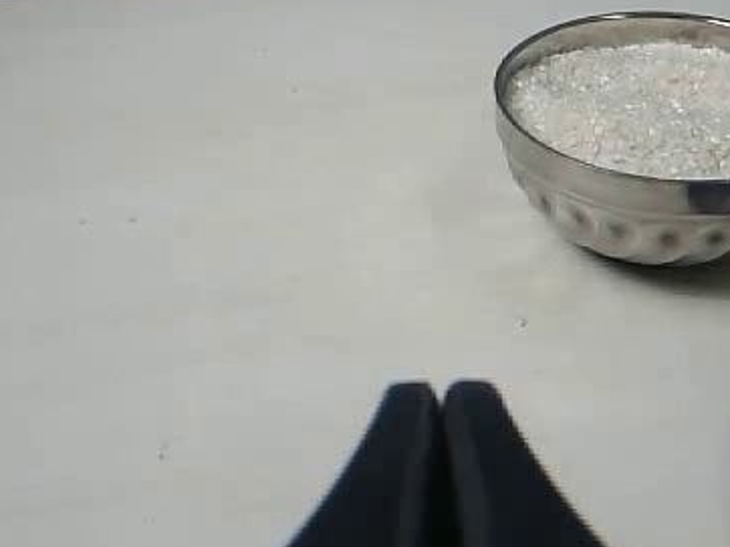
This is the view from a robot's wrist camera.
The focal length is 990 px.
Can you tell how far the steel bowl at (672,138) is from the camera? 36.4 cm
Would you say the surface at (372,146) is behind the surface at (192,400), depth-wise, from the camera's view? yep
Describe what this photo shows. A shiny metal bowl with a dimpled pattern sits on a pale surface at the upper right, partly cut off by the edge of the photo. It is filled with white, grainy material that looks like rice or coarse grains. Two dark gripper fingers reach in from the bottom, and the rest of the surface is mostly empty apart from a few small specks.
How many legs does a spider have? Eight
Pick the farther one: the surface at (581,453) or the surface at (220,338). the surface at (220,338)
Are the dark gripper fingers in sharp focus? No, they're blurry.
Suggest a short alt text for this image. Gripper near a metal bowl of white grains
